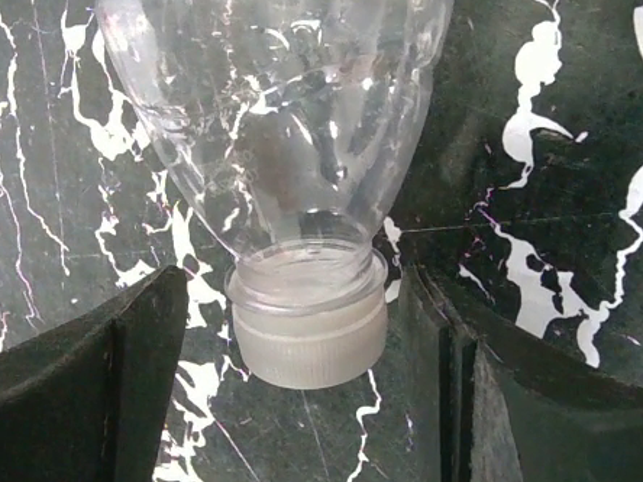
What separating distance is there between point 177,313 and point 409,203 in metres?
0.059

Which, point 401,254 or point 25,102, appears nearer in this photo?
point 401,254

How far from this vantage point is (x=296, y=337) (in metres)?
0.122

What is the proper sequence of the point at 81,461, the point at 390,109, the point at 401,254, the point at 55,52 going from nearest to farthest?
the point at 81,461 < the point at 390,109 < the point at 401,254 < the point at 55,52

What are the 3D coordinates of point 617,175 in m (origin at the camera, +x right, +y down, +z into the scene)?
(0.058, -0.013, 0.123)

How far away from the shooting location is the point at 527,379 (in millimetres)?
79

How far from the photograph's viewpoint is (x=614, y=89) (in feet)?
0.382

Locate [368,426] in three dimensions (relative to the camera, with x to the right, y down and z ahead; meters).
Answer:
(0.013, 0.052, 0.181)

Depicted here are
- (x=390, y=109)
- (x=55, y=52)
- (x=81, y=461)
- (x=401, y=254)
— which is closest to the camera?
(x=81, y=461)

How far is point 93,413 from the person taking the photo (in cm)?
9.1

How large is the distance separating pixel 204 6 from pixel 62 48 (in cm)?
9.6

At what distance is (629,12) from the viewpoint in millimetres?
110

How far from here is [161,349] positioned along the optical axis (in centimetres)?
13.0

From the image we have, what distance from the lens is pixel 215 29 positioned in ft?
0.340

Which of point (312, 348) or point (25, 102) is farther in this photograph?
point (25, 102)

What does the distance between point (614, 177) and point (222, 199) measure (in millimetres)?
77

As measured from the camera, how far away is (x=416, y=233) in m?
0.149

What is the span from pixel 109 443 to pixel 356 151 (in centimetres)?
6.4

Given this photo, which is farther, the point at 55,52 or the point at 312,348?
the point at 55,52

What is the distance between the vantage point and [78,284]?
0.722ft

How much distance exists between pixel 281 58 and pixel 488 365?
59mm

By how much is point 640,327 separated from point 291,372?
0.243ft

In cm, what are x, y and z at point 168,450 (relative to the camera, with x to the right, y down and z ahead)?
(-5.6, 7.6, 23.3)
